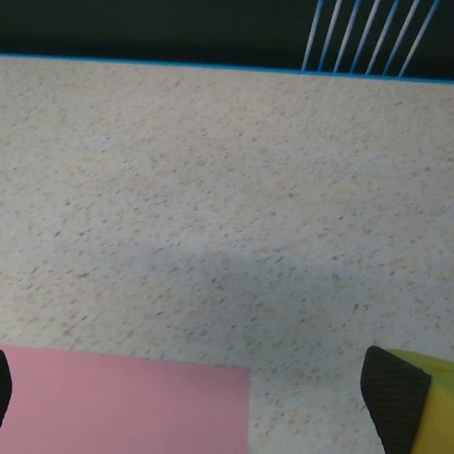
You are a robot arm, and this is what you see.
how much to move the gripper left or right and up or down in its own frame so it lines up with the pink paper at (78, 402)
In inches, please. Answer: 2.6 inches to the left, then 4.8 inches down
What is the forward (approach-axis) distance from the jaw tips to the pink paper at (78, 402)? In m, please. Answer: roughly 0.087 meters
